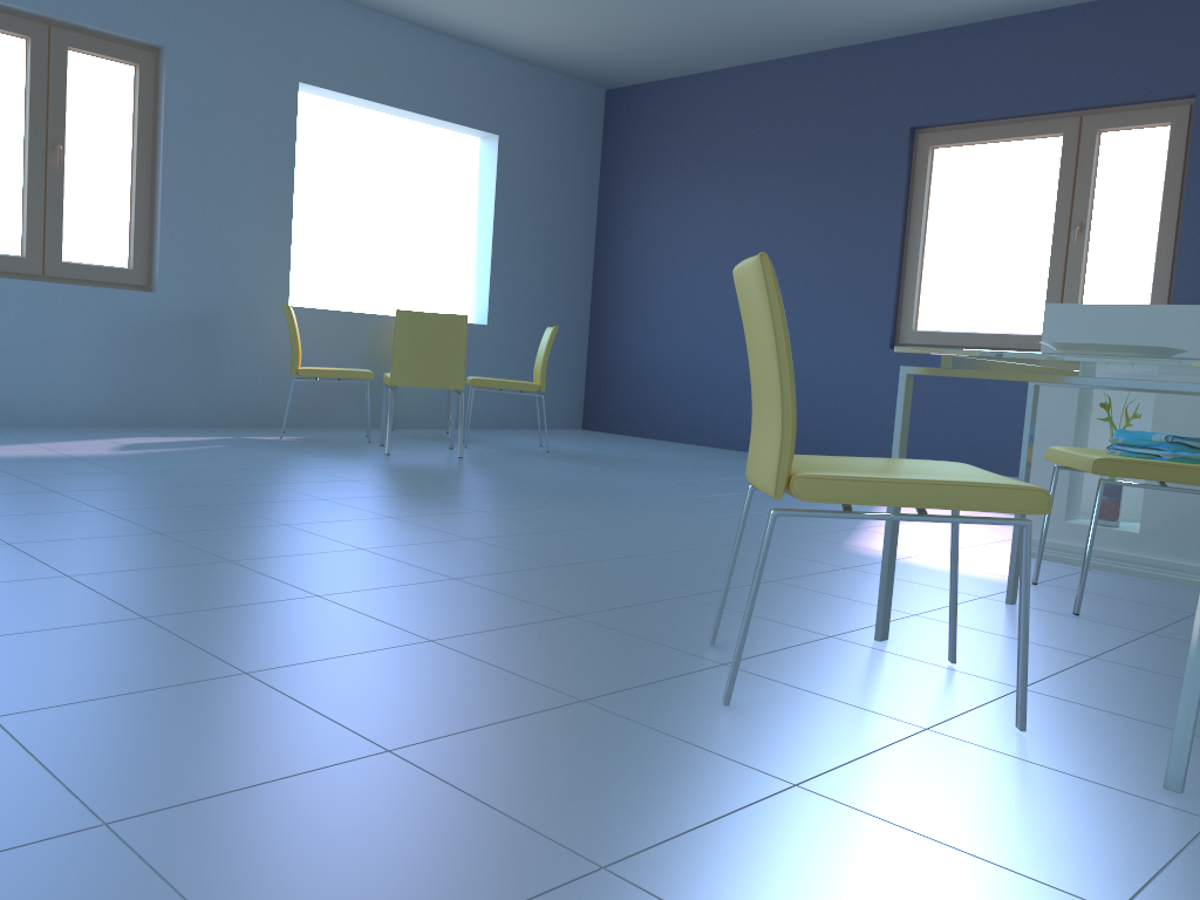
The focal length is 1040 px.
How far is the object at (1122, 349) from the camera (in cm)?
186.7
